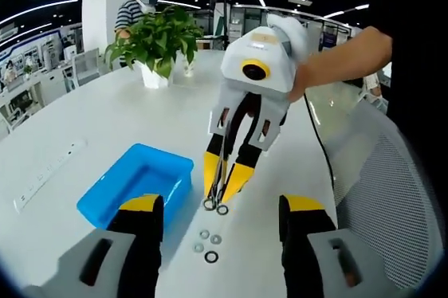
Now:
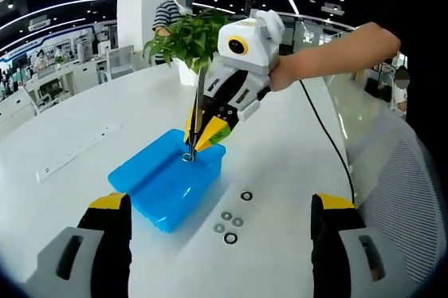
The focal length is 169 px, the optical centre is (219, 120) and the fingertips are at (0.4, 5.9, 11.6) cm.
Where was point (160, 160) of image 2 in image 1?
[126, 180]
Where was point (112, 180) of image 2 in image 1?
[81, 208]
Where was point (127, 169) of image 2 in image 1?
[94, 194]
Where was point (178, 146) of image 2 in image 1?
[144, 162]
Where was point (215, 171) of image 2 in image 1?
[185, 187]
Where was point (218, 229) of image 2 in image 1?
[197, 249]
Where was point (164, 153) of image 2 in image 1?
[130, 172]
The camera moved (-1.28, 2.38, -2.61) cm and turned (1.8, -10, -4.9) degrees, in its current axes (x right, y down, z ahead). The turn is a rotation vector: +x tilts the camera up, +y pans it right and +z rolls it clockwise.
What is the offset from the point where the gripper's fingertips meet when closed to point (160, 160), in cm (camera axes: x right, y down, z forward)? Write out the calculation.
In image 1: (126, 180)
Lens distortion: too large to triangulate
Estimated depth ≈ 30.1 cm
Right of the camera ≈ -11.3 cm
Down from the camera ≈ 7.6 cm
Offset = (right, down, depth) - fingertips = (-11.3, 7.6, 30.1) - (0.4, 5.9, 11.6) = (-11.7, 1.7, 18.5) cm
Between the fingers? no
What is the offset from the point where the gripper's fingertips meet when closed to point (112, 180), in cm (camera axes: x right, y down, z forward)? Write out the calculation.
In image 1: (81, 208)
Lens distortion: too large to triangulate
Estimated depth ≈ 20.5 cm
Right of the camera ≈ -16.1 cm
Down from the camera ≈ 9.0 cm
Offset = (right, down, depth) - fingertips = (-16.1, 9.0, 20.5) - (0.4, 5.9, 11.6) = (-16.5, 3.1, 8.9) cm
Between the fingers? no
